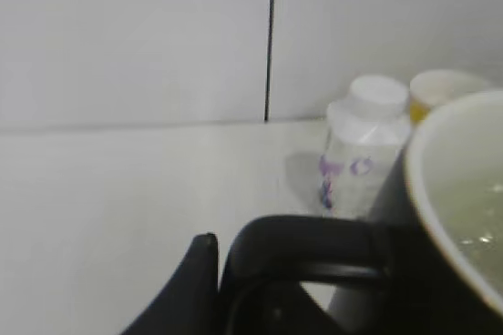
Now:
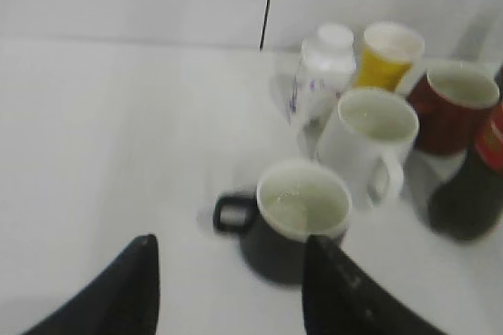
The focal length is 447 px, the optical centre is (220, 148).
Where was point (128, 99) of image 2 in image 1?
[84, 211]
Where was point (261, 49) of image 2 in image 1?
[266, 121]
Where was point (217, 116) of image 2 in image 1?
[215, 224]
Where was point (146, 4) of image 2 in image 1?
[108, 78]
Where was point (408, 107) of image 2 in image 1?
out of view
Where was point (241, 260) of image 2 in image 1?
out of view
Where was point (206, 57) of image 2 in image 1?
[194, 139]
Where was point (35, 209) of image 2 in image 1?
out of view
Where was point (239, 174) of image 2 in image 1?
hidden
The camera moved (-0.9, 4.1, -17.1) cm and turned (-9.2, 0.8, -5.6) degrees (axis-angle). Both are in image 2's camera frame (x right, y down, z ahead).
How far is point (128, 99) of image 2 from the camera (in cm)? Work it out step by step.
Match in image 1: (84, 211)
Lens distortion: small
With the camera's turn undone = (84, 211) rotated by (9.2, -0.8, 5.6) degrees = (76, 125)
Parallax in x = 76 - 128 = -52 px
Pixels from centre = 76 - 220 = -144 px
Depth = (focal length * move right - pixels from centre * move ahead) / parallax = (447 * (-0.9) - (-144) * (-17.1)) / (-52) = (-402.3 - 2462.4) / (-52) = -2864.7 / (-52) = 55.1 cm
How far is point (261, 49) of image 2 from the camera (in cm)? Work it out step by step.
Match in image 1: (266, 121)
Lens distortion: small
With the camera's turn undone = (266, 121) rotated by (9.2, -0.8, 5.6) degrees = (267, 52)
Parallax in x = 267 - 261 = 6 px, too small to triangulate
Depth by eye ≈ 65.7 cm
